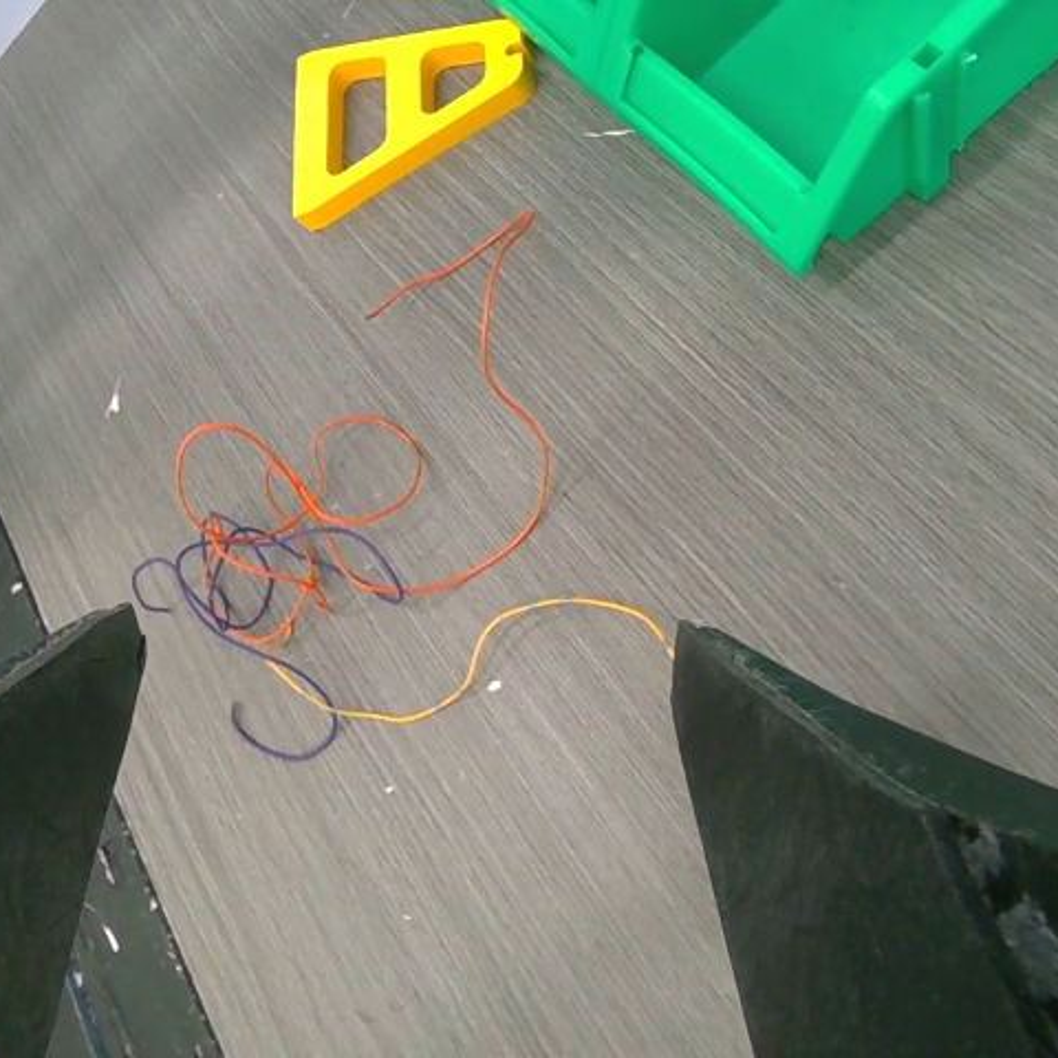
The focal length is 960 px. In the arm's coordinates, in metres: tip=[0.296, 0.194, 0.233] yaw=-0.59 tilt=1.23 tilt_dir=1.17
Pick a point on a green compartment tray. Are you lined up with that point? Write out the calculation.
Green compartment tray: at (814, 100)
Where the gripper would land, going straight down: (697, 744)
Offset right in the picture ≈ 0.067 m
Offset up in the picture ≈ 0.243 m
Picture right, in the arm's axes = (cos(yaw), sin(yaw)) = (cos(-0.59), sin(-0.59)) = (0.831, -0.556)
Picture up, in the arm's axes = (-sin(yaw), cos(yaw)) = (0.556, 0.831)
Move = offset right · picture right + offset up · picture up = 0.067 · (0.831, -0.556) + 0.243 · (0.556, 0.831) = (0.191, 0.165) m
Target = tip + move = (0.296, 0.194) + (0.191, 0.165) = (0.487, 0.359) m
Length of the move = √(0.191² + 0.165²) = 0.252 m
Lined up (within 0.02 m)? 0.252 ≥ 0.02, so no
